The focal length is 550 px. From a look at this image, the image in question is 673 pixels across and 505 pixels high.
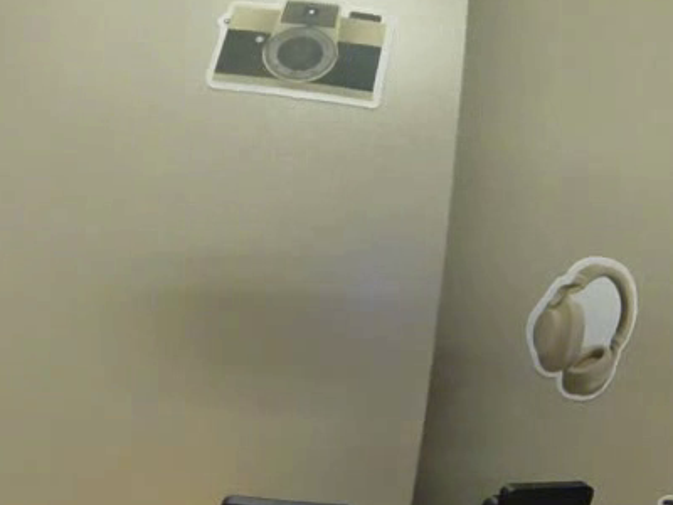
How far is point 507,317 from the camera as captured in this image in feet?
0.52

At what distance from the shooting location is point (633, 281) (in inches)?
6.45

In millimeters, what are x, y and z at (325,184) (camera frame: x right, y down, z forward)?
(-3, -19, 134)

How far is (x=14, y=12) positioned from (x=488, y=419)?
0.21 meters

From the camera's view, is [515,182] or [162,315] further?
[515,182]

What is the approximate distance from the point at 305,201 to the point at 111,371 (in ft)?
0.23

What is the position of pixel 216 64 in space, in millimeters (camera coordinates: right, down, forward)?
(-32, -58, 135)

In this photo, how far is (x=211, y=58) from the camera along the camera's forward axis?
0.14 meters

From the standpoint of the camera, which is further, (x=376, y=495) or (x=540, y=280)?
(x=540, y=280)

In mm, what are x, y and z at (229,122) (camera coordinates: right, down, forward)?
(-27, -39, 134)

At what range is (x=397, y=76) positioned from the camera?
13.9 centimetres

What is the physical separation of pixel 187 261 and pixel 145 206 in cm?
2.0

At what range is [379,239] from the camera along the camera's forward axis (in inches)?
5.26

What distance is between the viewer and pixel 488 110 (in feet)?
0.54

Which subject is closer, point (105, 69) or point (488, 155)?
point (105, 69)

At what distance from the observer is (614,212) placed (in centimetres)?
16.6

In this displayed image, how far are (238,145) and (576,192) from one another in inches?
4.25

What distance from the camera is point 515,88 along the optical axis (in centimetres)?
16.7

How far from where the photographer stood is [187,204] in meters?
0.13

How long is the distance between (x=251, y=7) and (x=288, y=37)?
17 millimetres

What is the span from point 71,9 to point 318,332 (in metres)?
0.13
